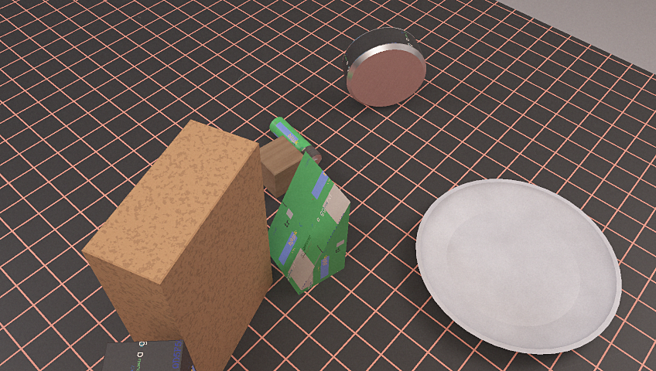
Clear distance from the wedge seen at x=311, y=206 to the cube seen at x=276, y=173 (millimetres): 37
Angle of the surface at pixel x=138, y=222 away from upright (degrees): 90
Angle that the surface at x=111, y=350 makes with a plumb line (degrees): 89
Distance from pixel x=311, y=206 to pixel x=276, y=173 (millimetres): 75
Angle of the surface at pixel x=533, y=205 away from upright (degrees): 68
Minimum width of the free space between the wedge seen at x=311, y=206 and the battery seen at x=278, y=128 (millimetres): 60
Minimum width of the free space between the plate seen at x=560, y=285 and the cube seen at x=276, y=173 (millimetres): 120
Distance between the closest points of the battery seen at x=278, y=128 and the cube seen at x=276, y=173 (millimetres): 9
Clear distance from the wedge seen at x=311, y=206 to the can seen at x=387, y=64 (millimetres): 151
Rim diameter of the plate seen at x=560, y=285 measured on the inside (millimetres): 167
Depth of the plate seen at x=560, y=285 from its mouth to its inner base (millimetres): 13
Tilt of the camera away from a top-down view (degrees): 39
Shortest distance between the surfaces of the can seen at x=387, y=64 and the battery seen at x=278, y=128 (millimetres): 72
